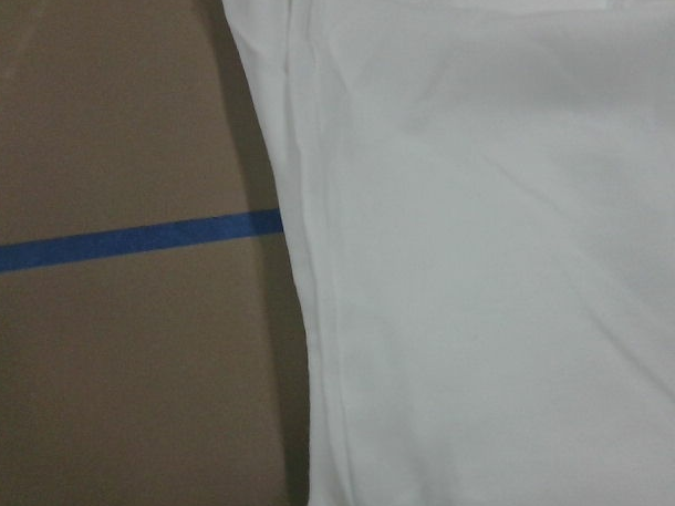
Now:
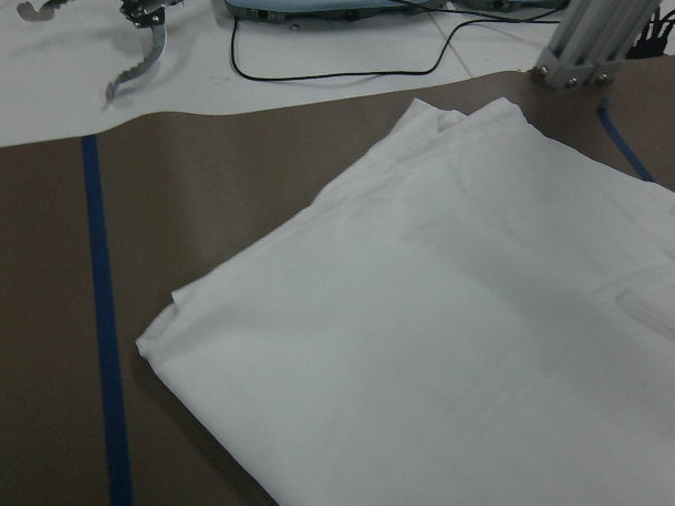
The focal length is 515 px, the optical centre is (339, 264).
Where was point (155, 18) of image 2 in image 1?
out of view
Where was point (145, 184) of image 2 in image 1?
out of view
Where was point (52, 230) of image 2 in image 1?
out of view
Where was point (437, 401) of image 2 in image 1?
out of view
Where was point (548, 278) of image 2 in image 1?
out of view
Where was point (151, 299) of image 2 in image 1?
out of view
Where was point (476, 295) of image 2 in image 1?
out of view
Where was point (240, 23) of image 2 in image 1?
out of view
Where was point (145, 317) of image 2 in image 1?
out of view
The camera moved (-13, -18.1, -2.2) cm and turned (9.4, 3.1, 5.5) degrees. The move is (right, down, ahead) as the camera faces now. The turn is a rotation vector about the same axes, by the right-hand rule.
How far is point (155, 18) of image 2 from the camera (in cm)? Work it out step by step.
Same point in image 1: out of view, so can't triangulate
Depth ≈ 55.9 cm
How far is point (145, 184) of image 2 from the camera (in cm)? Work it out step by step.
Same point in image 1: out of view, so can't triangulate
Depth ≈ 34.3 cm
